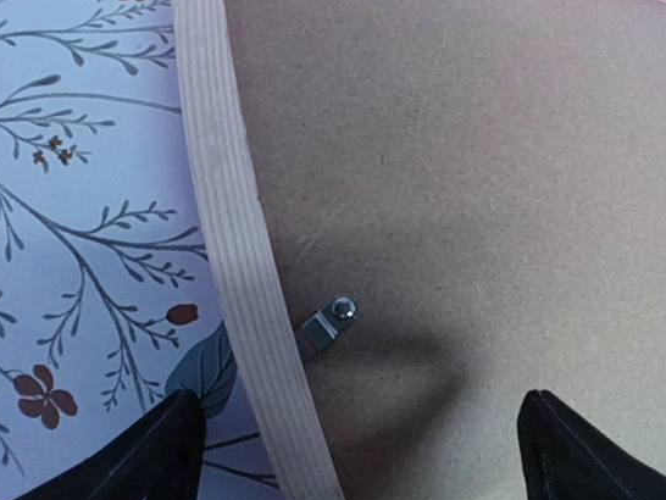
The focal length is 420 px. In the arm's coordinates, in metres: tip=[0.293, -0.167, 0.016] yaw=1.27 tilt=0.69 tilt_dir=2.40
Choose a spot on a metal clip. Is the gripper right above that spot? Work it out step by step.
Metal clip: pixel (321, 329)
Where the gripper would land: (343, 402)
Gap right in the picture ≈ -0.007 m
Gap up in the picture ≈ 0.021 m
Picture right, in the arm's axes = (cos(yaw), sin(yaw)) = (cos(1.27), sin(1.27)) = (0.296, 0.955)
Picture up, in the arm's axes = (-sin(yaw), cos(yaw)) = (-0.955, 0.296)
Move = gap right · picture right + gap up · picture up = -0.007 · (0.296, 0.955) + 0.021 · (-0.955, 0.296) = (-0.022, 0.000) m
Target = tip + move = (0.293, -0.167) + (-0.022, 0.000) = (0.271, -0.167) m
Distance to move = √((-0.022)² + 0.000²) = 0.022 m
Lined up (within 0.02 m)? 0.022 ≥ 0.02, so no
